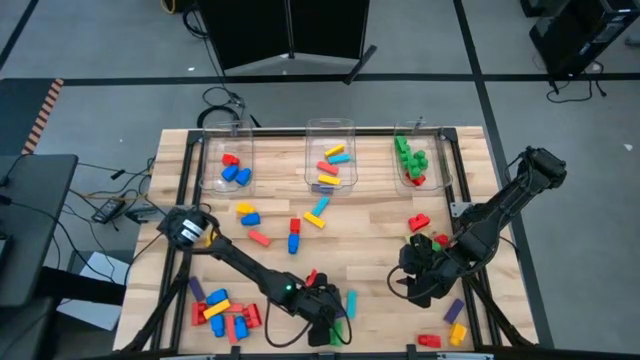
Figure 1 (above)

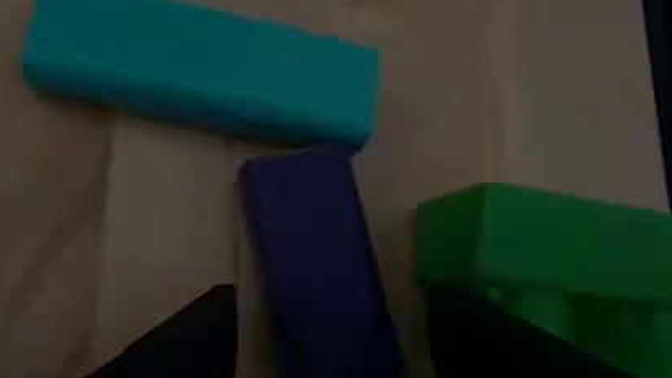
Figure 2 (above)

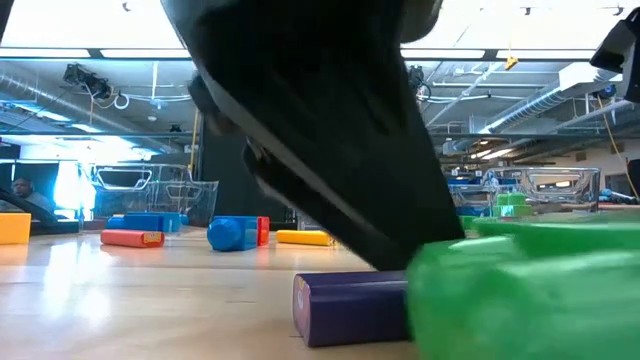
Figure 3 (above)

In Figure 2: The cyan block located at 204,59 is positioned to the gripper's left.
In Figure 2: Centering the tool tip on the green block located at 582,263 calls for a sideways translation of 5 cm right.
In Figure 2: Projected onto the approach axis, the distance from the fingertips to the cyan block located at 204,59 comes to 2 cm.
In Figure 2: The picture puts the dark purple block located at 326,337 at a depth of 11 cm.
